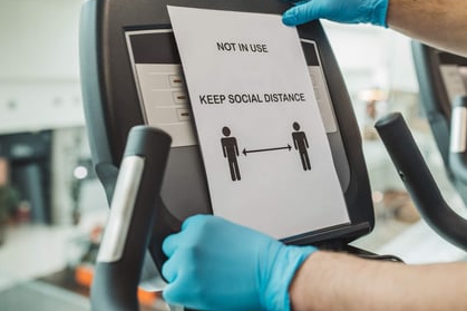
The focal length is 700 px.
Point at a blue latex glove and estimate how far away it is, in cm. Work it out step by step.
Location: (230, 269)
Opposite edges: (163, 251), (292, 279)
Size in pixels = sqrt((292 - 163)^2 + (279 - 251)^2) = 132 px
Physical size ≈ 13.9 cm
Distance = focal length * physical size / size in pixels = 700 * 13.9 / 132 = 73.7 cm
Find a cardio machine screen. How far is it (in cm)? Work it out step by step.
Location: (175, 93)
Opposite edges: (135, 77), (329, 95)
Size in pixels = sqrt((329 - 135)^2 + (95 - 77)^2) = 195 px
Physical size ≈ 22.4 cm
Distance = focal length * physical size / size in pixels = 700 * 22.4 / 195 = 80.4 cm
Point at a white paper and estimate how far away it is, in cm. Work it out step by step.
Location: (258, 123)
Opposite edges: (213, 11), (302, 232)
Size in pixels = sqrt((302 - 213)^2 + (232 - 11)^2) = 238 px
Physical size ≈ 29.1 cm
Distance = focal length * physical size / size in pixels = 700 * 29.1 / 238 = 85.6 cm
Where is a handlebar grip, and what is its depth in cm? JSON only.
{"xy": [437, 202], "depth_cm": 95.5}
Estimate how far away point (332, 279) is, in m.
0.70
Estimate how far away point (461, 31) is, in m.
1.11
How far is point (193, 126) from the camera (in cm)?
80.9
